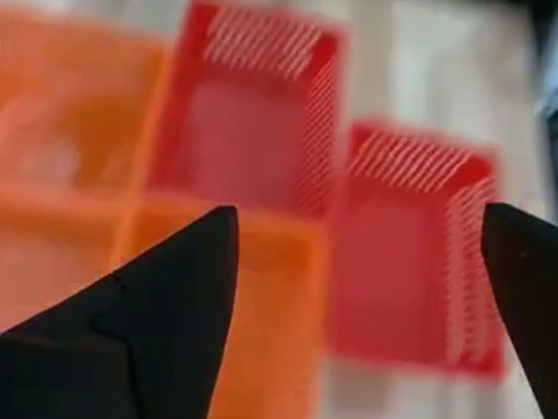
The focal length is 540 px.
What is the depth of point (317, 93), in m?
0.411
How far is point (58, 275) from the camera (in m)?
0.328
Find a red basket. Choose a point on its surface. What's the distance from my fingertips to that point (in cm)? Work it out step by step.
Where the fingertips would meet: pixel (360, 230), depth ≈ 11.0 cm
Red basket: pixel (411, 298), depth ≈ 37.7 cm
Ahead = object depth − fingertip depth = 37.7 − 11.0 = 26.7 cm
Right of the fingertips ≈ 6.1 cm
Down from the fingertips ≈ 9.5 cm
Total distance = √(ahead² + right² + down²) = √(26.7² + 6.1² + 9.5²) = 29.0 cm
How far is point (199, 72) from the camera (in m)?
0.404
